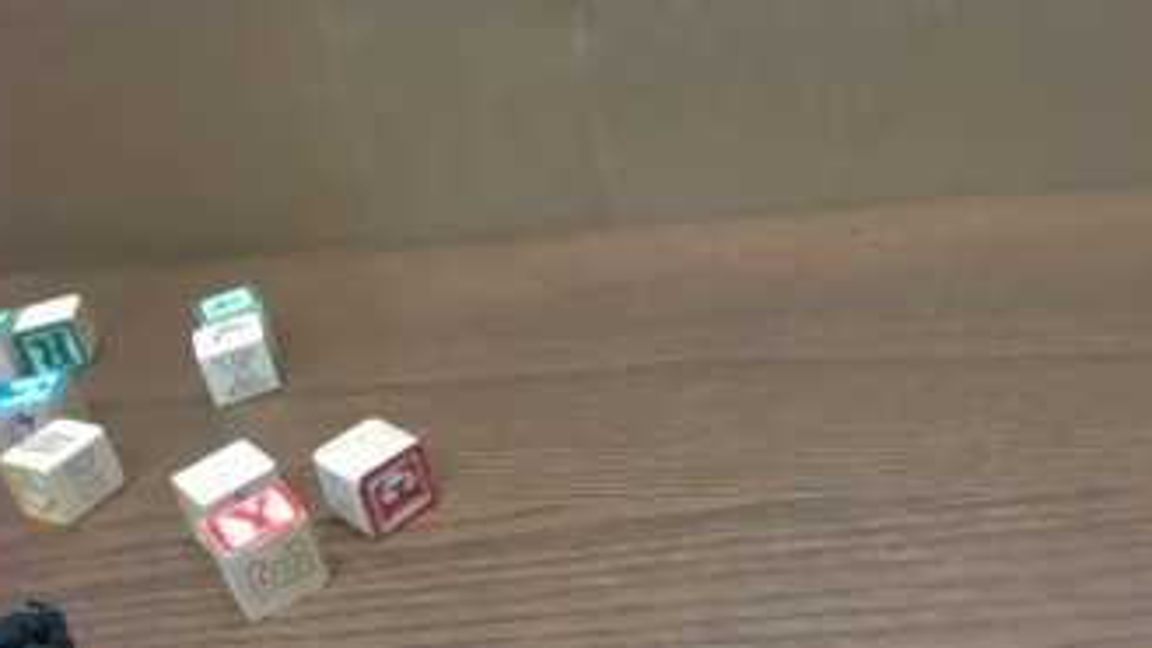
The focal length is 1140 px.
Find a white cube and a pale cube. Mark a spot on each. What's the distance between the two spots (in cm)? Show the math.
White cube: at (64, 471), depth ≈ 45.7 cm
Pale cube: at (376, 474), depth ≈ 41.3 cm
Offset in the image plane ≈ 13.8 cm
Depth offset = 45.7 − 41.3 = 4.4 cm
Distance = √(offset in the image plane² + depth offset²) = √(13.8² + 4.4²) = 14.5 cm
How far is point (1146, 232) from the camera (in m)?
0.546
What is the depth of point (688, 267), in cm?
58.9
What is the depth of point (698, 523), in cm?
40.0
